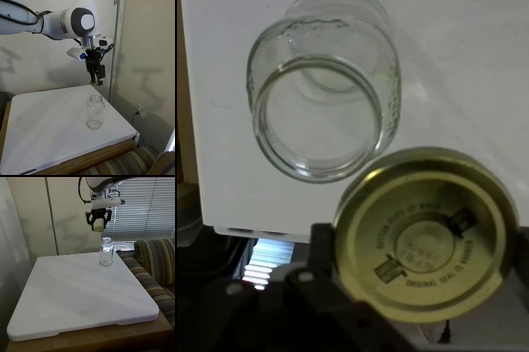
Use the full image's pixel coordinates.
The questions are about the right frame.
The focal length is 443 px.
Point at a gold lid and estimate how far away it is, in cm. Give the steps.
Position in the image: (425, 287)
Opposite edges: (337, 224), (510, 251)
Size in the image = √((510 - 337)² + (251 - 224)²) = 175 px
Physical size ≈ 6.2 cm
Depth = focal length × physical size / size in the image = 443 × 6.2 / 175 = 15.7 cm
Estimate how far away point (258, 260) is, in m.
1.02
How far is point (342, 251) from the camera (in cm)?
15.4
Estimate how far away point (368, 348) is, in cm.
8.6
